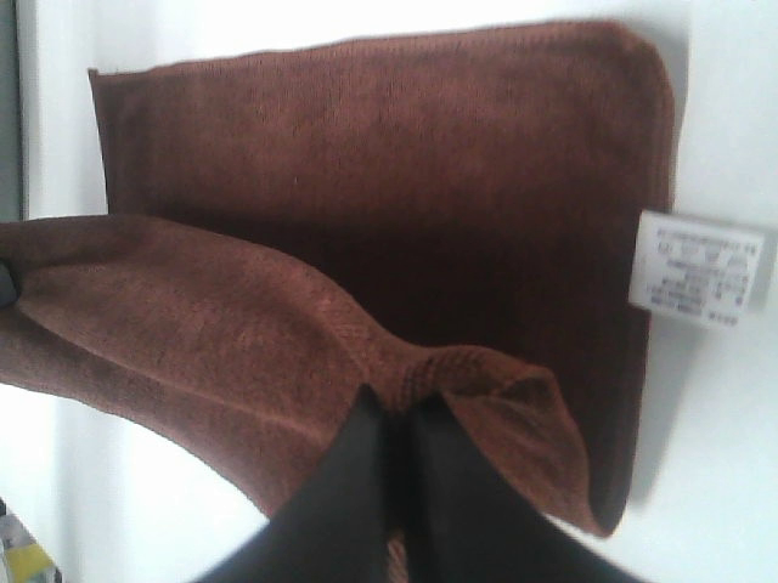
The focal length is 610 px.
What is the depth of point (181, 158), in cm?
32.3
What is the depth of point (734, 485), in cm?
16.8
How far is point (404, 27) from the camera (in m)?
0.23
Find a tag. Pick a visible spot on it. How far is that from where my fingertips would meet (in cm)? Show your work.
Where the fingertips would meet: at (390, 428), depth ≈ 12.0 cm
Tag: at (693, 267), depth ≈ 17.0 cm
Forward = object depth − fingertip depth = 17.0 − 12.0 = 5.0 cm
Right of the fingertips ≈ 8.4 cm
Down from the fingertips ≈ -3.2 cm
Total distance = √(forward² + right² + down²) = √(5.0² + 8.4² + (-3.2)²) = 10.3 cm
